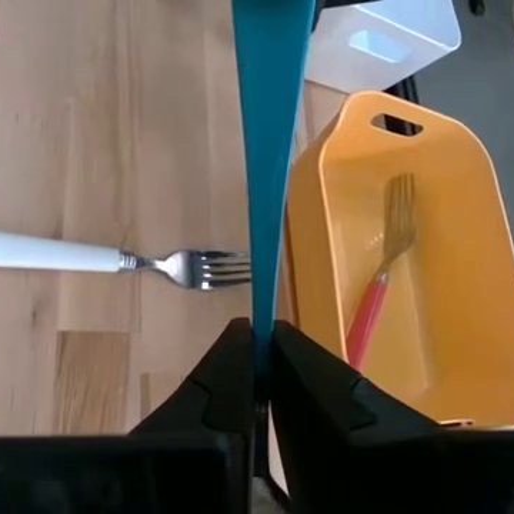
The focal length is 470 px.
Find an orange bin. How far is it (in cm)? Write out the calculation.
Pixel: (499, 257)
Opposite edges: (294, 295), (511, 241)
Size in pixels = √((511 − 294)² + (295 − 241)²) = 224 px
Physical size ≈ 15.6 cm
Depth = focal length × physical size / size in pixels = 470 × 15.6 / 224 = 32.7 cm
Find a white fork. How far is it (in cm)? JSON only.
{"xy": [42, 256], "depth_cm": 23.0}
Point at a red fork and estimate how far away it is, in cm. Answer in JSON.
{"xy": [373, 316], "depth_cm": 31.7}
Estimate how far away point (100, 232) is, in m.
0.257
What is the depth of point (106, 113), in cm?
28.0
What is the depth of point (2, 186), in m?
0.238
